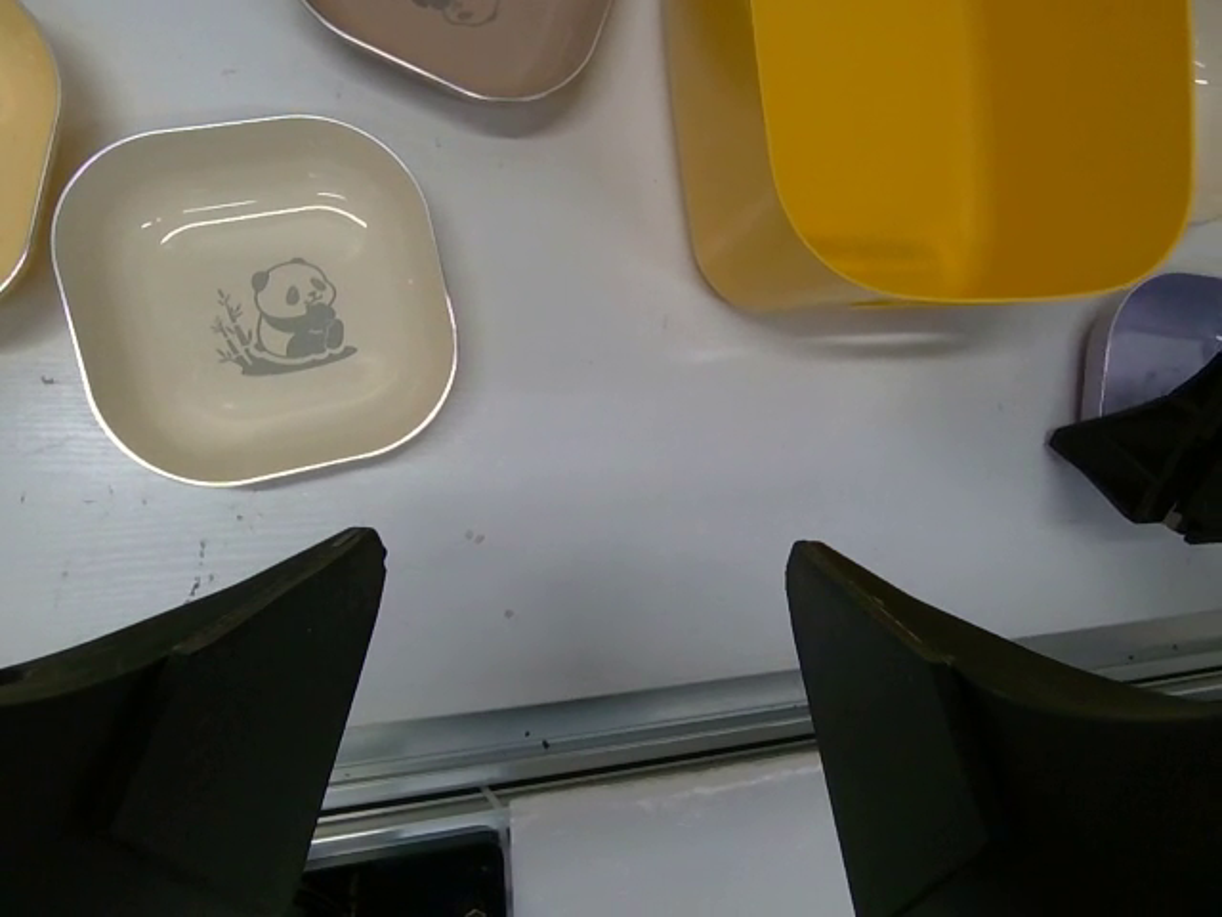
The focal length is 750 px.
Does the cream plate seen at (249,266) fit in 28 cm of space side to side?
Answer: yes
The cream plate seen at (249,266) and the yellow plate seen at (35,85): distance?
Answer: 10.1 cm
